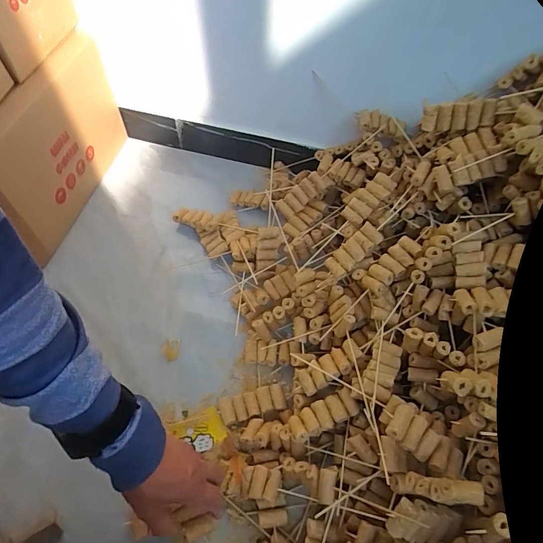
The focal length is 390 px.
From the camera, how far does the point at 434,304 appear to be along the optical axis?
0.533 m

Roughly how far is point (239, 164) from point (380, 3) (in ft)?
1.339

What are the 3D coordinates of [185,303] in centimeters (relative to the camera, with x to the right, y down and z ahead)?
(-15.1, 5.5, 67.7)

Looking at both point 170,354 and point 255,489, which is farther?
point 170,354

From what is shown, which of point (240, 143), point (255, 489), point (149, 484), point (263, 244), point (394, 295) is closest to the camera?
point (149, 484)

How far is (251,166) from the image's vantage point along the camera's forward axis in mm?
860

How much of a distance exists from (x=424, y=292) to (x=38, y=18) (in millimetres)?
715

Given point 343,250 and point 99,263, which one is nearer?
point 343,250

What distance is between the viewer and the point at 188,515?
0.447m

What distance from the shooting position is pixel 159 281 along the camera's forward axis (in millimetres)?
695

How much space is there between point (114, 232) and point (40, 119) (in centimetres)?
21.8

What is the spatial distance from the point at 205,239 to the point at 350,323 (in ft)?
1.044

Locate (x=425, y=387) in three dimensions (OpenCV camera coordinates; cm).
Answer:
(20.3, 15.3, 50.8)

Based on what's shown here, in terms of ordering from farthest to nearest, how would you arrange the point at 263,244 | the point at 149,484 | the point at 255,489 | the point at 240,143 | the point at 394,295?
1. the point at 240,143
2. the point at 263,244
3. the point at 394,295
4. the point at 255,489
5. the point at 149,484

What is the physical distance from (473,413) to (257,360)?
315 millimetres

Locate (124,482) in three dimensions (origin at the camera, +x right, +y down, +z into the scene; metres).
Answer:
(-0.141, 0.202, 0.369)

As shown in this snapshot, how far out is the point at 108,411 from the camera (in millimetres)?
344

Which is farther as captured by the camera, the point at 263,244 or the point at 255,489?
the point at 263,244

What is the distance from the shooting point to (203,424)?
577 mm

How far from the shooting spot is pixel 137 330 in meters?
0.640

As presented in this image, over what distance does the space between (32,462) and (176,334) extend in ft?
0.875

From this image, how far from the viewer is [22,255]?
27.9cm

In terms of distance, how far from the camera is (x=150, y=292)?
0.684 metres
